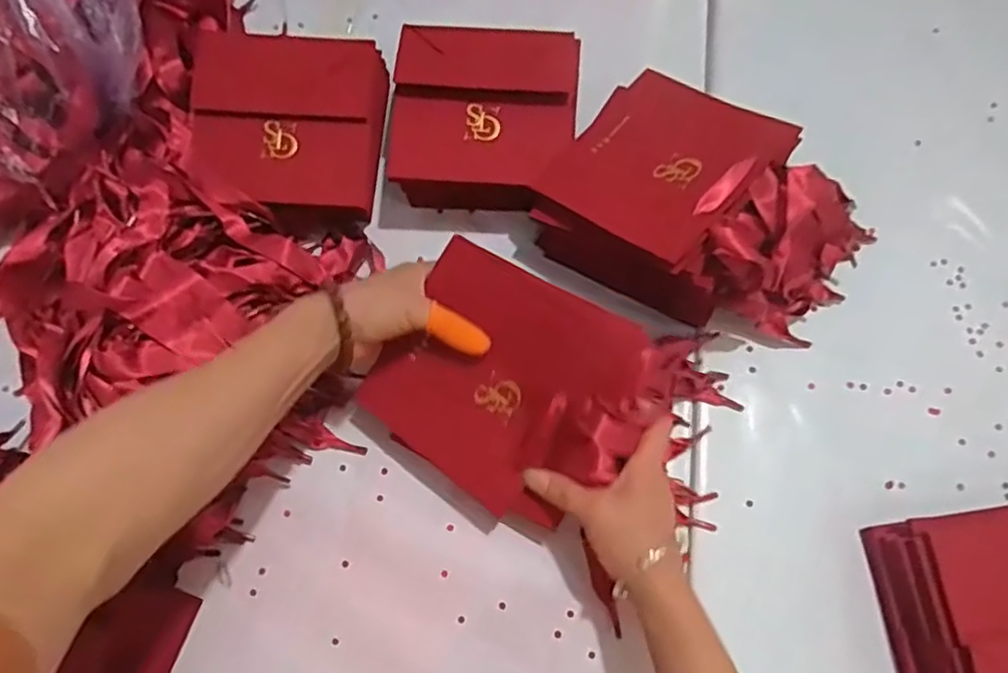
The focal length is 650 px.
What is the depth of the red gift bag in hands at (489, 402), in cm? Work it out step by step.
Endpoints: (385, 344), (612, 481)
Real span ≈ 18.1 cm
Span in the image = √((612 − 385)² + (481 − 344)²) = 265 px
Depth = focal length × real span / span in the image = 650 × 18.1 / 265 = 44.4 cm
